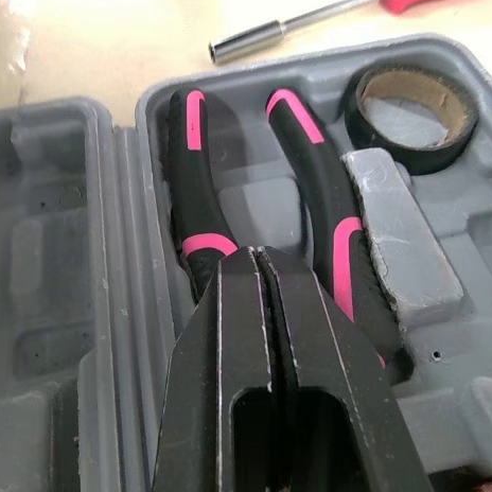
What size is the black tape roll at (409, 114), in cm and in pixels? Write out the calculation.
True span ≈ 3.8 cm
Endpoints: (354, 89), (467, 142)
Span in pixels = √((467 - 354)² + (142 - 89)²) = 125 px
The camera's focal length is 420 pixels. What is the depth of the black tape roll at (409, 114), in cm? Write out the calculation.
Distance = focal length × true span / span in pixels = 420 × 3.8 / 125 = 12.8 cm
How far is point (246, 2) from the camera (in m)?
0.184
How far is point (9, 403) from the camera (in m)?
0.094
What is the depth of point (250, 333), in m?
0.063
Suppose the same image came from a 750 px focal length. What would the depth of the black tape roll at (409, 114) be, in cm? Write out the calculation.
Distance = focal length × true span / span in pixels = 750 × 3.8 / 125 = 22.8 cm
